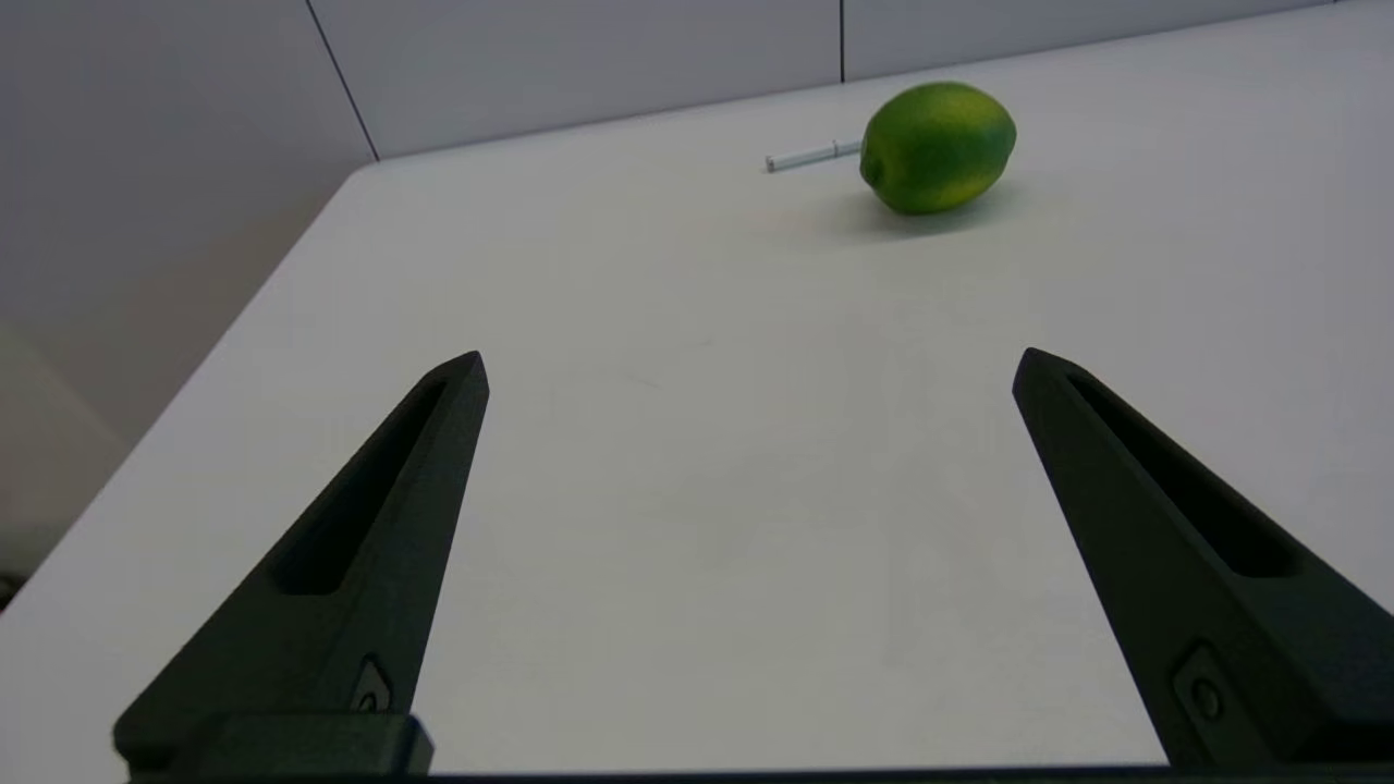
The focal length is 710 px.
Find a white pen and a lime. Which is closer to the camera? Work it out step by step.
White pen: at (844, 148), depth: about 47.1 cm
Lime: at (941, 132), depth: about 35.2 cm
Comparison: 35.2 < 47.1
Answer: lime
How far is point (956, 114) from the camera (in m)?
0.35
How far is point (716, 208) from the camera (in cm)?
43.9
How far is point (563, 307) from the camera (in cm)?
37.6
